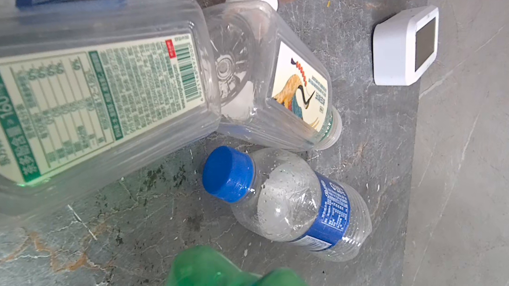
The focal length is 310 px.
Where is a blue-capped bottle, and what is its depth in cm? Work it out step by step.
Pixel: (300, 209)
Opposite edges: (267, 238), (305, 162)
Span in the image = √((305 − 267)² + (238 − 162)²) = 85 px
Physical span ≈ 5.3 cm
Depth = focal length × physical span ÷ span in the image = 310 × 5.3 ÷ 85 = 19.3 cm
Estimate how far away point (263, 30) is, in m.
0.142
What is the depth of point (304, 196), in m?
0.201
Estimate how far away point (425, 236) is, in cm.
63.3
